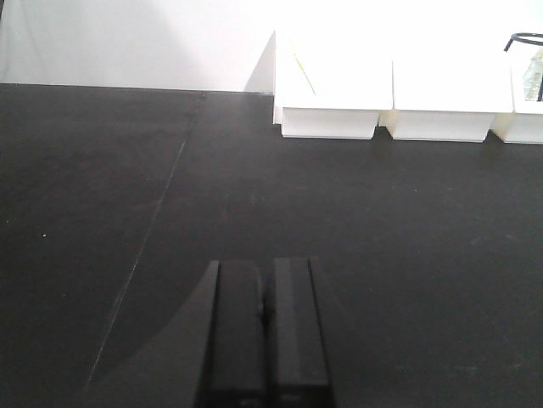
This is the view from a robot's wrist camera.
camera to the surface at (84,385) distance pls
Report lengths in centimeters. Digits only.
26.2
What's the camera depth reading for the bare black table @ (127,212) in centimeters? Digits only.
42.7
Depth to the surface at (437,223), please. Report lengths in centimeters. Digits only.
42.6
